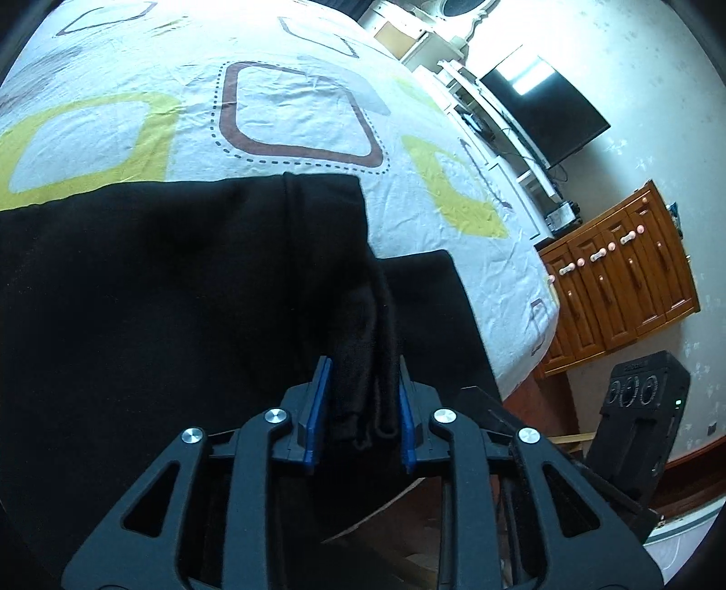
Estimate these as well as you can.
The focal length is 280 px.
Depth of the surface at column 404, row 121 from the viewer (inches)? Just the number.
17.0
How far from the camera would you say the surface at column 346, row 167 is (inches)? Just the number.
10.6
Assess if the surface at column 519, row 400 is at a larger distance from the camera than the surface at column 405, row 125.
Yes
Please report the distance between the lens and the surface at column 181, row 361. Answer in inches. Just the number.
4.2
Which is farther out, the surface at column 393, row 88 or the surface at column 296, row 76?
surface at column 393, row 88
